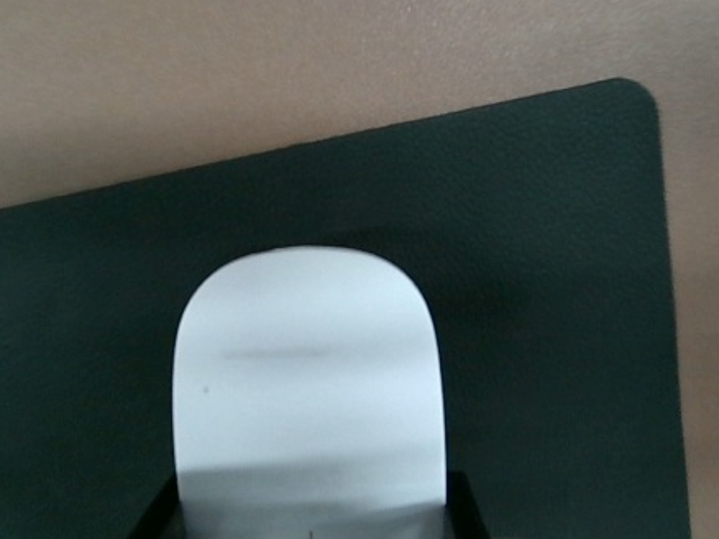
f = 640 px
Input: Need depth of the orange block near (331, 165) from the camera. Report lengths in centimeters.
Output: not in the image
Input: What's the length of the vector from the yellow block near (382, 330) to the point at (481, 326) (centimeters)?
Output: yellow block not visible
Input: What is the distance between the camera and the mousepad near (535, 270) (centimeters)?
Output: 16.4 cm
